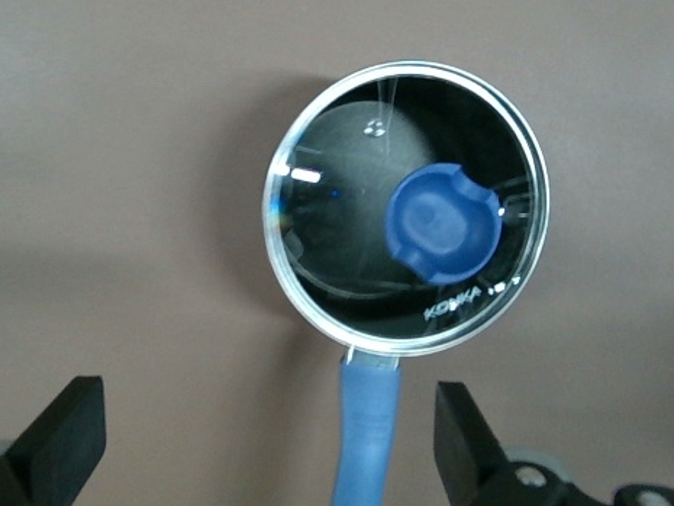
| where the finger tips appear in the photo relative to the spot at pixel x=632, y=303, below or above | Below |
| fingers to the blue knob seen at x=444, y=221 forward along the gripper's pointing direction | 12.4 centimetres |
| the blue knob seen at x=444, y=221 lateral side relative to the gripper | Right |
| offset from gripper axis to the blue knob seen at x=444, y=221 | Right by 8.0 centimetres; up by 4.1 centimetres |
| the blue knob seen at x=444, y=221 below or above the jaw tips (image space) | Above |
